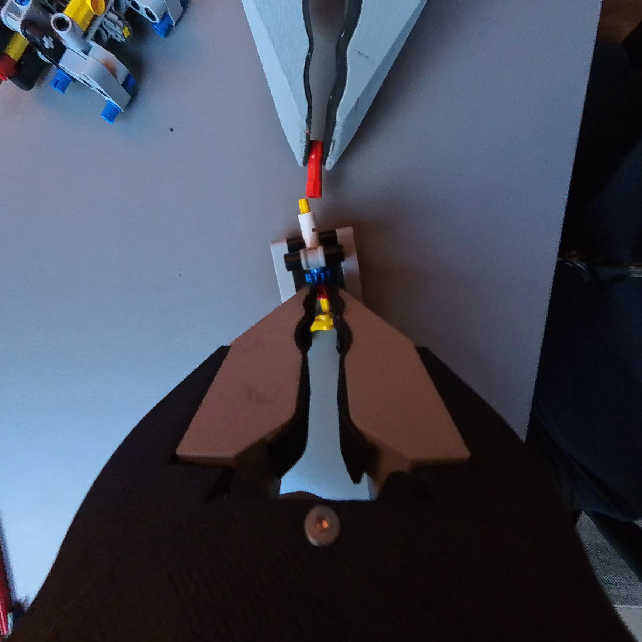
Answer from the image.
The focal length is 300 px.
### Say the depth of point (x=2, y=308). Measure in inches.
6.0 in

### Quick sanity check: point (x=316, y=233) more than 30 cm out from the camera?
No

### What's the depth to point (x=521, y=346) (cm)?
16.2 cm

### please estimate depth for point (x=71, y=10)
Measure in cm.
11.9 cm

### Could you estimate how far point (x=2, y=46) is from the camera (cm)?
12.4 cm

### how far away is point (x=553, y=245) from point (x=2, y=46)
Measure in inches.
10.6 in

